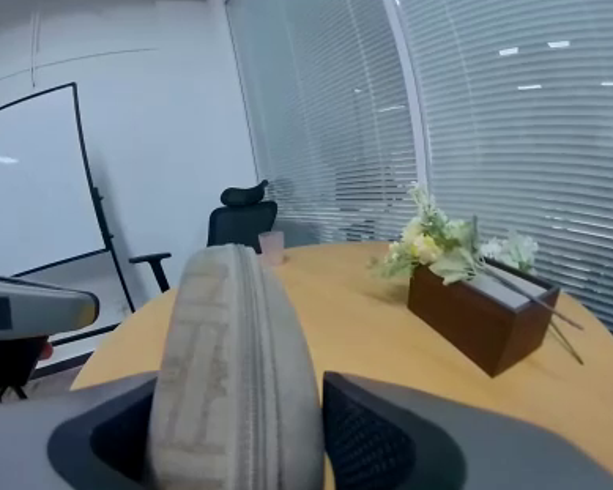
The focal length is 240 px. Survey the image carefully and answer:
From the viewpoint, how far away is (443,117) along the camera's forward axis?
63.0 cm

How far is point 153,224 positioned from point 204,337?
151.5cm

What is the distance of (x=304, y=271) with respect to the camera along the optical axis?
25.33 inches

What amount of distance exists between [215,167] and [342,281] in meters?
1.250

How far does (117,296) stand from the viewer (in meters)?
1.180

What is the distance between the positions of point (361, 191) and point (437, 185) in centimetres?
30.5

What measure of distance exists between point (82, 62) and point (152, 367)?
186.8 cm

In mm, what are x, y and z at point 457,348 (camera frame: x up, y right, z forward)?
(-141, 221, 310)

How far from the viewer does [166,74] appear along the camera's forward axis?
1.188m

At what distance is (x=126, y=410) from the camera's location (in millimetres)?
49

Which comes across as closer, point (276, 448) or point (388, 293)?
point (276, 448)

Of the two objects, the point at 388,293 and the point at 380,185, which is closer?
the point at 388,293

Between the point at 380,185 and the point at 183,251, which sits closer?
the point at 380,185

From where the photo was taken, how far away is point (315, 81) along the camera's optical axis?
0.945m

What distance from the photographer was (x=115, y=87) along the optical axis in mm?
1028

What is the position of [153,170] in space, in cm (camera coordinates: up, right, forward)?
(47.9, -91.7, 123.7)

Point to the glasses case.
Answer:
(222, 419)

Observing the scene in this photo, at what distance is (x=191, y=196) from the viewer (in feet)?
4.541
